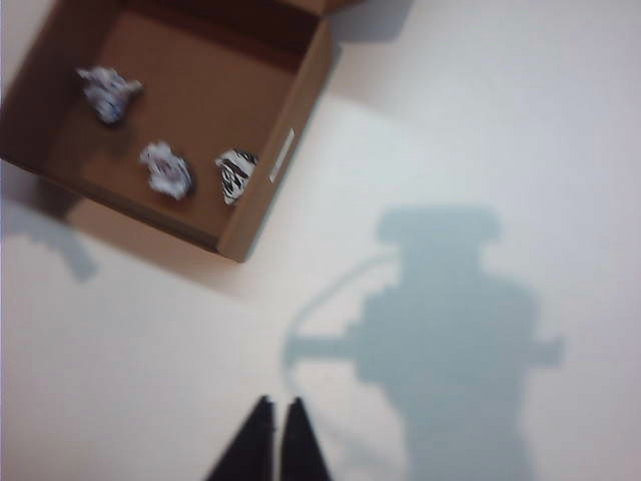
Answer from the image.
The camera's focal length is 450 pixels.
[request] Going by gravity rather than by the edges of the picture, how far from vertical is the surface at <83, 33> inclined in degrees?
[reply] 0°
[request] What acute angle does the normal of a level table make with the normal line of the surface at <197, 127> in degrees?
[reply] 0°
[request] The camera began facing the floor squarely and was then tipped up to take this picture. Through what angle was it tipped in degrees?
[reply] 9°
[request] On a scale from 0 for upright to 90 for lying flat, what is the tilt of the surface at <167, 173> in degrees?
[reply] 78°
